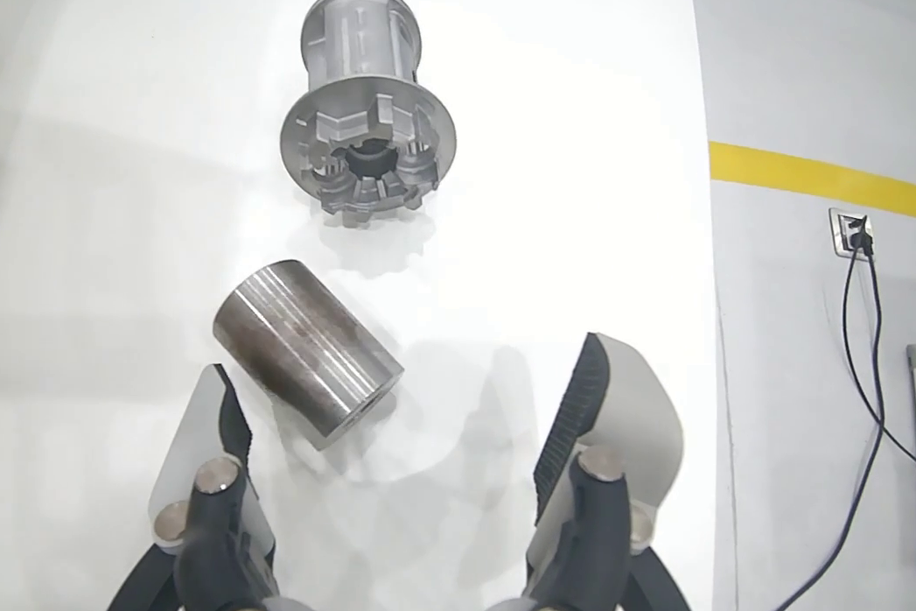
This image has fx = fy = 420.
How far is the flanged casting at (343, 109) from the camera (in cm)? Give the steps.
Actual size ~ 4.6 cm
Edge pixels: (280, 133), (417, 83)
Apparent size = sqrt((417 - 280)**2 + (133 - 83)**2) = 146 px
Depth = focal length * actual size / apparent size = 420 * 4.6 / 146 = 13.2 cm
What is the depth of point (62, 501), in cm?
14.4
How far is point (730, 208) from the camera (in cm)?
90.0
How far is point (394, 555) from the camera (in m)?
0.148
